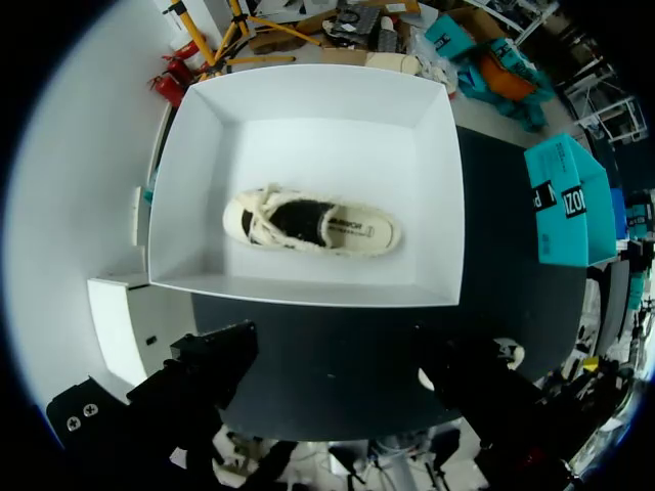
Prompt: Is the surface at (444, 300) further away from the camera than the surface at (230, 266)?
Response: no

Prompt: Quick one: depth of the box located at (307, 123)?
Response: 341 mm

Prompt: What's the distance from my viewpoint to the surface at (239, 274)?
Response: 341 mm

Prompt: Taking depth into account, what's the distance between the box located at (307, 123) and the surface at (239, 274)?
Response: 293 mm

